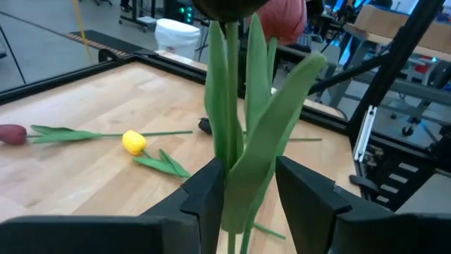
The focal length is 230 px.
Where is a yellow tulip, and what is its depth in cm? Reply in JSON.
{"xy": [134, 142], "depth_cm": 40.3}
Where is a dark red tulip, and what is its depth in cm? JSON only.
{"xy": [13, 131], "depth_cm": 36.7}
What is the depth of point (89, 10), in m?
4.743
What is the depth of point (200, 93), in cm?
68.6
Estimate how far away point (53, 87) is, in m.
0.540
